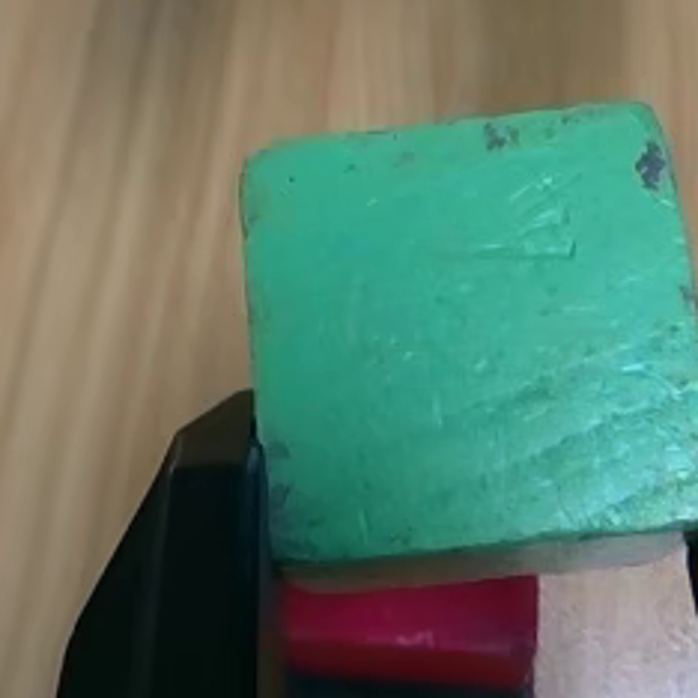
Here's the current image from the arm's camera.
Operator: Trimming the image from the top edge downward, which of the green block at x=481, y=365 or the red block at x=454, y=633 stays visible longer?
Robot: the red block
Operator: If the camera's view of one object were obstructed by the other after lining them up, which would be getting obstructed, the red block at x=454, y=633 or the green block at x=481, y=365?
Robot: the red block
